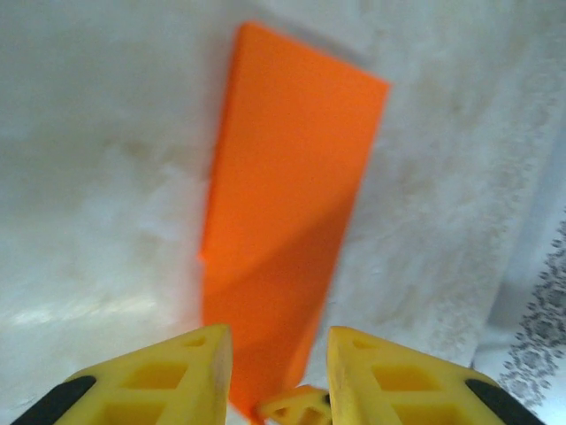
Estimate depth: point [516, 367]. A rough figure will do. The camera is 62 centimeters from point [516, 367].
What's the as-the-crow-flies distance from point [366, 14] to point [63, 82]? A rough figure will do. About 16 centimeters.
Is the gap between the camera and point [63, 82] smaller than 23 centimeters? Yes.
